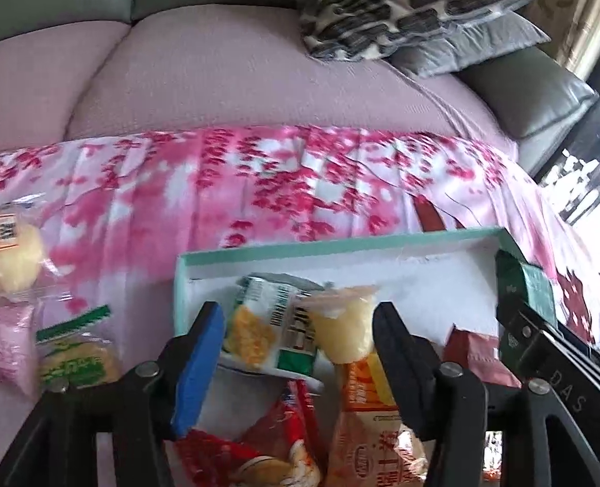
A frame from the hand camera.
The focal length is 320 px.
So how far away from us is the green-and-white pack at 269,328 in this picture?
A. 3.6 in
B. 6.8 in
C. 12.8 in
B
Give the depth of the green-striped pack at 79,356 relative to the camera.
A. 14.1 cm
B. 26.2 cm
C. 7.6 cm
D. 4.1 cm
A
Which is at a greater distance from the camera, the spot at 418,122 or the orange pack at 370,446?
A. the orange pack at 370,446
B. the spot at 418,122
B
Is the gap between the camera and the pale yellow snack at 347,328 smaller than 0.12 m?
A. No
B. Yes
A
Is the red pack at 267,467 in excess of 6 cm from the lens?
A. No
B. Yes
B
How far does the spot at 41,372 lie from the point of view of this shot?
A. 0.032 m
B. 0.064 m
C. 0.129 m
C
